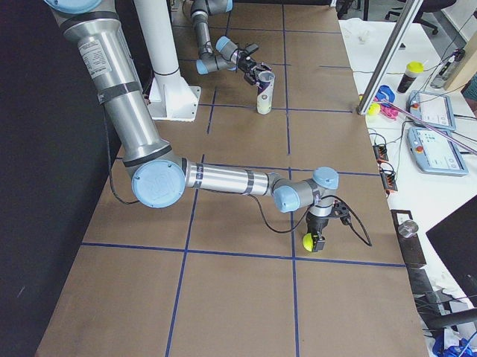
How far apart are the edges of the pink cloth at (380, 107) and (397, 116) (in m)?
0.11
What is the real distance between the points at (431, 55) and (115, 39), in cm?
219.9
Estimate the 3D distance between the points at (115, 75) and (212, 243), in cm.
67.9
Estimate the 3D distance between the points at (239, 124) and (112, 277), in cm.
87.8
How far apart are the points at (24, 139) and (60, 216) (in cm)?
35.0
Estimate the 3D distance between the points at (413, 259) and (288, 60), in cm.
128.5
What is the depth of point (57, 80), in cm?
93.6
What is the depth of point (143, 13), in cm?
105.2
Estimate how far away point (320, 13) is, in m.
2.08
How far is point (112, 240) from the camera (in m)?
1.05
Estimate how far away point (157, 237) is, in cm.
105.2
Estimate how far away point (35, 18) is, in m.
0.80
